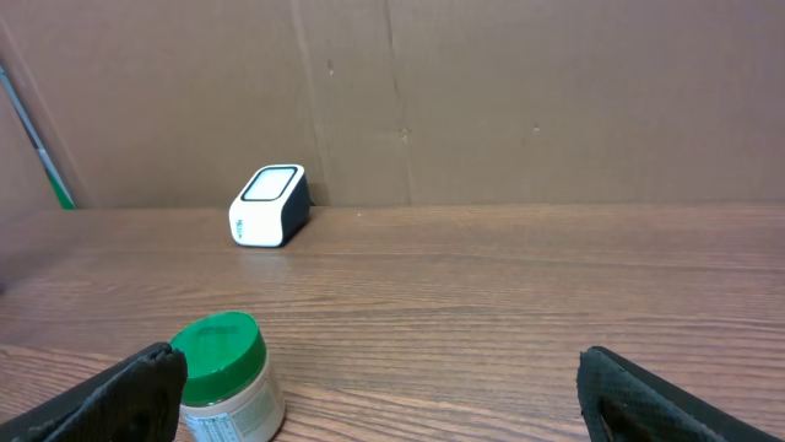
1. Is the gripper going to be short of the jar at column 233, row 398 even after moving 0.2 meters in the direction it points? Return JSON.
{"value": false}
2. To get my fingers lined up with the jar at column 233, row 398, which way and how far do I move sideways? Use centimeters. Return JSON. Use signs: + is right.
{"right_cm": -10.2}
